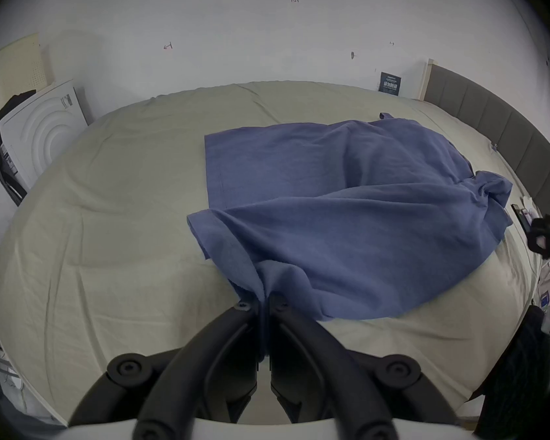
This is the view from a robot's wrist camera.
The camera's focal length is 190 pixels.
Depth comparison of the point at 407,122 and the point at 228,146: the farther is the point at 407,122.
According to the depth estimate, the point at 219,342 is 61 mm from the camera.
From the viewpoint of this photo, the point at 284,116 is 366 mm away.
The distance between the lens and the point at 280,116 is 369 mm.
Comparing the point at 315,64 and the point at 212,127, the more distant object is the point at 315,64.
